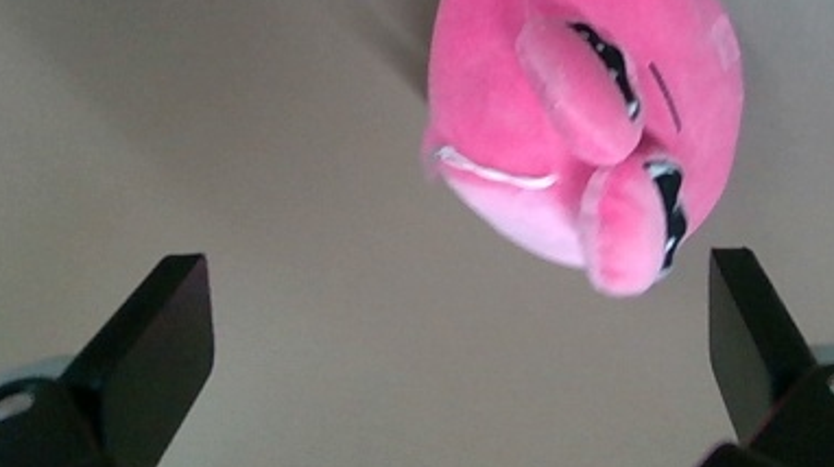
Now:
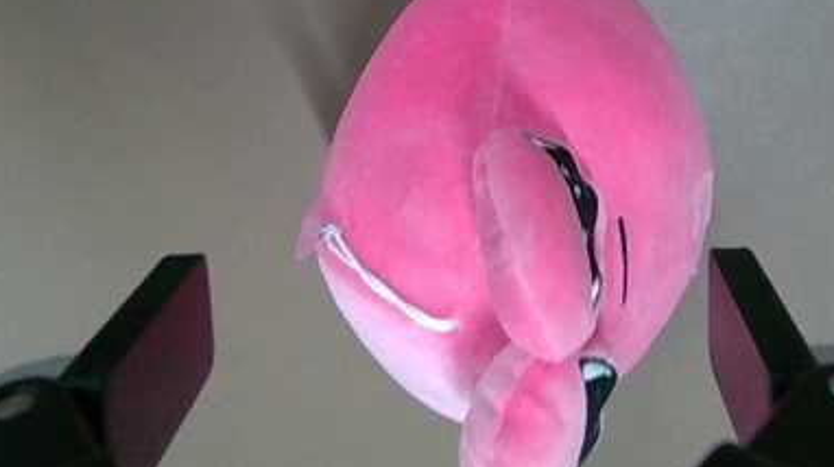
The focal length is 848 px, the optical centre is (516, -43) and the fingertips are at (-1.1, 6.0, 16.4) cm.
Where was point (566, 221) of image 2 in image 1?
[589, 61]
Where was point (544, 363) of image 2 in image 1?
[614, 169]
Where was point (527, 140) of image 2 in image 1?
[548, 21]
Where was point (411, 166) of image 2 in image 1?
[483, 80]
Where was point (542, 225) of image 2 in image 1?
[570, 67]
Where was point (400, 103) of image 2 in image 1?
[462, 41]
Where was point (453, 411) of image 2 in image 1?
[577, 254]
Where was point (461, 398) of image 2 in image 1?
[576, 231]
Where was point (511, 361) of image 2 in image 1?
[595, 180]
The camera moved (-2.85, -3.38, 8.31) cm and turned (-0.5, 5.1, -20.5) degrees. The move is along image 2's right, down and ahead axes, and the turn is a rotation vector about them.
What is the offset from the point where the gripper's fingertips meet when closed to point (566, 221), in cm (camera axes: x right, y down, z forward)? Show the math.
In image 1: (589, 61)
Lens distortion: small
Corrected for the turn = (589, 61) rotated by (0.5, -5.1, 20.5) degrees = (475, 59)
Parallax in y = 59 - 221 = -162 px
Pixels from centre = 59 - (-43) = 102 px
Depth = (focal length * move down - pixels from centre * move ahead) / parallax = (848 * (-3.38) - 102 * 8.31) / (-162) = (-2866.24 - 847.62) / (-162) = -3713.86 / (-162) = 22.9 cm
Right of the camera = (x - centre x) * depth / focal length = (566 - 516) * 22.9 / 848 = 1.4 cm
Down from the camera = (y - centre y) * depth / focal length = (221 - (-43)) * 22.9 / 848 = 7.1 cm
Offset = (right, down, depth) - fingertips = (1.4, 7.1, 22.9) - (-1.1, 6.0, 16.4) = (2.5, 1.1, 6.5) cm
Would closing now pinch that exact spot? no
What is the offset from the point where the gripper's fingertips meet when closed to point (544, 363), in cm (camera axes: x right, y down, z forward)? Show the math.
In image 1: (614, 169)
Lens distortion: small
Corrected for the turn = (614, 169) rotated by (0.5, -5.1, 20.5) degrees = (461, 168)
Parallax in y = 168 - 363 = -195 px
Pixels from centre = 168 - (-43) = 211 px
Depth = (focal length * move down - pixels from centre * move ahead) / parallax = (848 * (-3.38) - 211 * 8.31) / (-195) = (-2866.24 - 1753.41) / (-195) = -4619.65 / (-195) = 23.7 cm
Right of the camera = (x - centre x) * depth / focal length = (544 - 516) * 23.7 / 848 = 0.8 cm
Down from the camera = (y - centre y) * depth / focal length = (363 - (-43)) * 23.7 / 848 = 11.3 cm
Offset = (right, down, depth) - fingertips = (0.8, 11.3, 23.7) - (-1.1, 6.0, 16.4) = (1.9, 5.3, 7.3) cm
Would closing now pinch that exact spot? no
